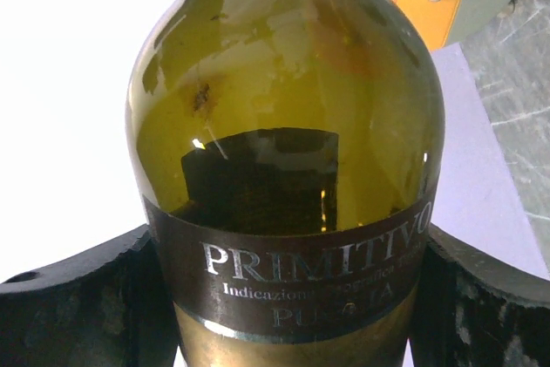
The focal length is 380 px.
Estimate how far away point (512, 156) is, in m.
0.58
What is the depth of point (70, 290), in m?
0.07
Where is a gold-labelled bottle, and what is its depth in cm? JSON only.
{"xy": [286, 109], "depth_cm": 6.2}
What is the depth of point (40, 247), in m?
0.59
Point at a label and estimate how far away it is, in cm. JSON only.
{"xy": [273, 289], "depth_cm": 6.9}
